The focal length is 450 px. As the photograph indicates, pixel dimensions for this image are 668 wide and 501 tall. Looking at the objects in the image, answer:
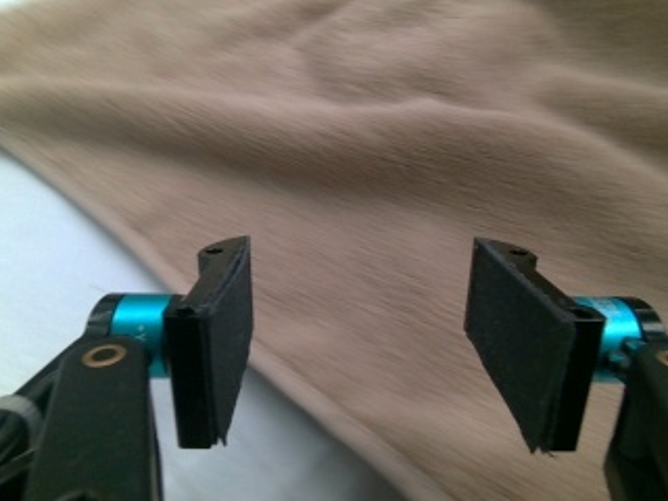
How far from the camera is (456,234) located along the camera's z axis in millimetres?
192

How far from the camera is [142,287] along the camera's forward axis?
0.530 feet

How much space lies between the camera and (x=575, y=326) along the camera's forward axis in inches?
2.83

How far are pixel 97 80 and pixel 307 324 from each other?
0.523 feet

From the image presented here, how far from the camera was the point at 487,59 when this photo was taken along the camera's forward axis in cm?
24.2

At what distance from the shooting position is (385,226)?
191 mm

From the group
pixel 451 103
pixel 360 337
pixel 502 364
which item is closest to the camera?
pixel 502 364

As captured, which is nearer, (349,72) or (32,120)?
(32,120)

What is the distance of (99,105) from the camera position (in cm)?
19.9

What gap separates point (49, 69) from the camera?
21.8 cm

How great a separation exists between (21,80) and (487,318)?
0.769 ft

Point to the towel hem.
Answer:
(191, 282)

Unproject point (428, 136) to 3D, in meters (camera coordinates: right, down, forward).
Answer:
(0.042, -0.051, 0.203)

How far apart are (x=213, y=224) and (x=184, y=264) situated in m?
0.022

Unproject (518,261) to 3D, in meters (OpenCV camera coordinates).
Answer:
(0.037, 0.002, 0.092)

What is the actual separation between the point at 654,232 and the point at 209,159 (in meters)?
0.191

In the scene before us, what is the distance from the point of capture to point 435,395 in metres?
0.155

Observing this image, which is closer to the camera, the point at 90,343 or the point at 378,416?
the point at 90,343
